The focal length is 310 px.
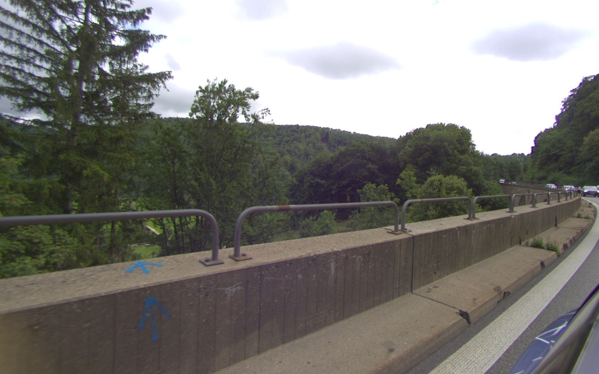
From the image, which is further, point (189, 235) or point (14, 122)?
point (189, 235)

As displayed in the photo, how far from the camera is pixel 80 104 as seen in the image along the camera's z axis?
14.6m

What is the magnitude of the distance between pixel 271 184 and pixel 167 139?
7.63 meters

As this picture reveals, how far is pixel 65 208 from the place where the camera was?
14279mm

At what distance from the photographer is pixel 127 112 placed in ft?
51.5

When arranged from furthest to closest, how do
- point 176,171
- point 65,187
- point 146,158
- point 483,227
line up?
point 176,171, point 146,158, point 65,187, point 483,227

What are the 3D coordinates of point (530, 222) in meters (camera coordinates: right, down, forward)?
(5.65, 0.84, 7.74)

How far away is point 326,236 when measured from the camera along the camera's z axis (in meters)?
79.8

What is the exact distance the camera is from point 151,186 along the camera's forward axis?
62.2 feet

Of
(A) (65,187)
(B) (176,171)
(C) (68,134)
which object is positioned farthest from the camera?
(B) (176,171)

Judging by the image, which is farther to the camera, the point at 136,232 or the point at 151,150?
the point at 136,232

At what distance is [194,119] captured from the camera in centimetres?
2094

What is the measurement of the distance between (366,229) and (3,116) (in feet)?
116

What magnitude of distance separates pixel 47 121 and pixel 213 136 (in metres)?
8.63

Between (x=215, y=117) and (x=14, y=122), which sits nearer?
(x=14, y=122)

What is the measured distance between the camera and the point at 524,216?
24.0 feet

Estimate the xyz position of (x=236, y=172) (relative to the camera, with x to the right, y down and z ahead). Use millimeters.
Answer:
(-4803, -1048, 23818)

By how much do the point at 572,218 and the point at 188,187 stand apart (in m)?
21.8

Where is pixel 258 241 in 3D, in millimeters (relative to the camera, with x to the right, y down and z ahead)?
(-2915, 3705, 22177)

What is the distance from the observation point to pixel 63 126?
42.2ft

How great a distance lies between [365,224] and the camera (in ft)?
122

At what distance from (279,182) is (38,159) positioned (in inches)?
543

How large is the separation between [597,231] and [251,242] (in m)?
16.9
